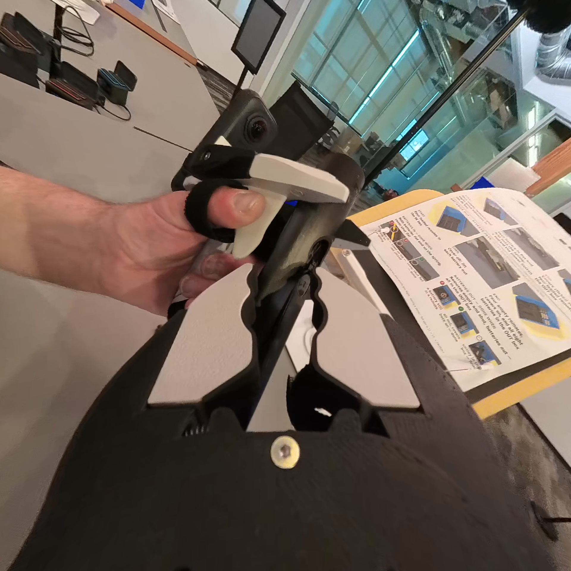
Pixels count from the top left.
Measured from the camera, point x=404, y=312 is 0.344 m away.
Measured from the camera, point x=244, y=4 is 3.643 m away.
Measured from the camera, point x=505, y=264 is 0.361 m away.
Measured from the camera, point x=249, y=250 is 0.142 m away.
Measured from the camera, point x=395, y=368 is 0.072 m away.
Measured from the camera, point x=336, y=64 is 4.665 m away.
